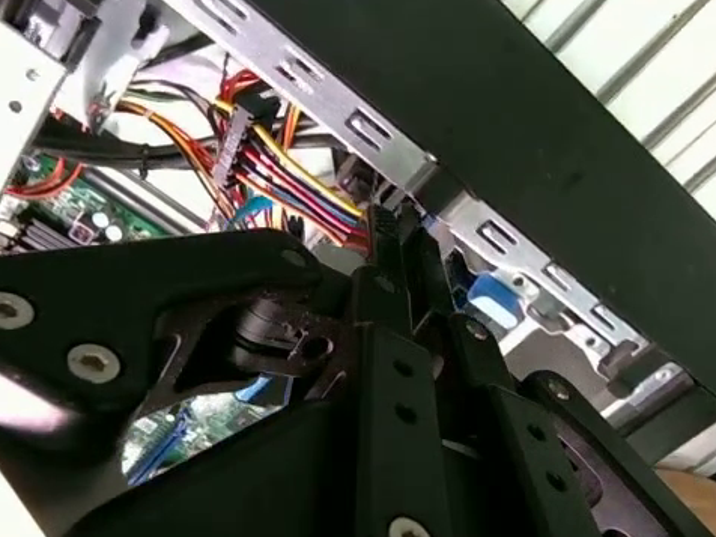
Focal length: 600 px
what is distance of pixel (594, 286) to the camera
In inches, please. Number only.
6.7
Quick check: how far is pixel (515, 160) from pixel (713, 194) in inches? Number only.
10.2
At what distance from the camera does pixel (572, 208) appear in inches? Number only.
6.3
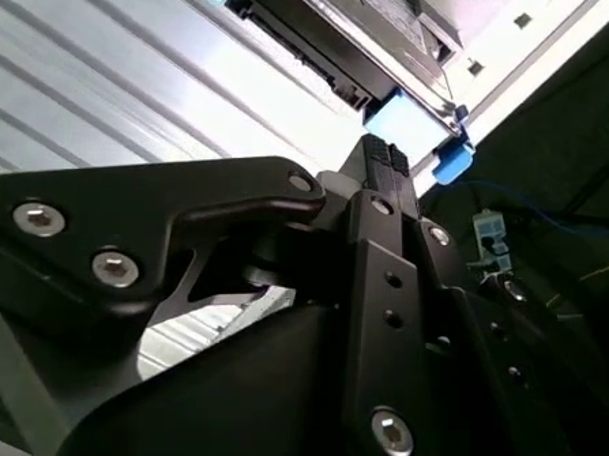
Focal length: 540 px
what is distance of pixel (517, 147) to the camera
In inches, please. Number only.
49.0
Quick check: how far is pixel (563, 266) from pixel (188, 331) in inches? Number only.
46.8
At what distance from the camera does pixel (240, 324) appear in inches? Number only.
19.7
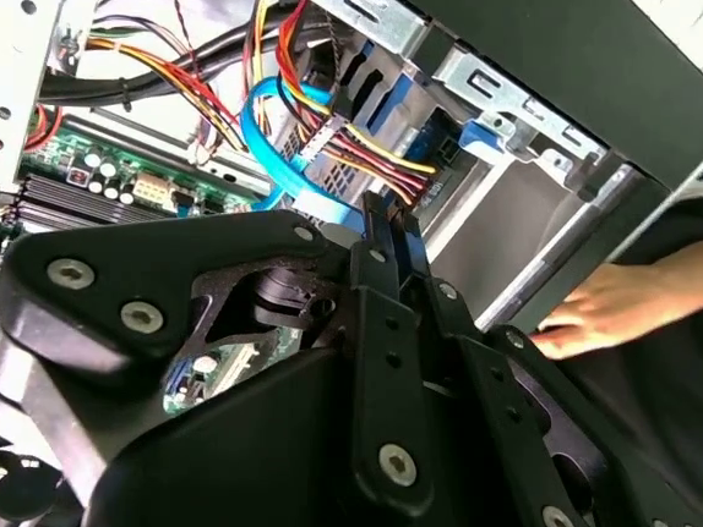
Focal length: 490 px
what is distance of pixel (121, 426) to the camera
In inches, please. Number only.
2.7
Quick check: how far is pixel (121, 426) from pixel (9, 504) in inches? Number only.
13.3
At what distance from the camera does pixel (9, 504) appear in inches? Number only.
12.2
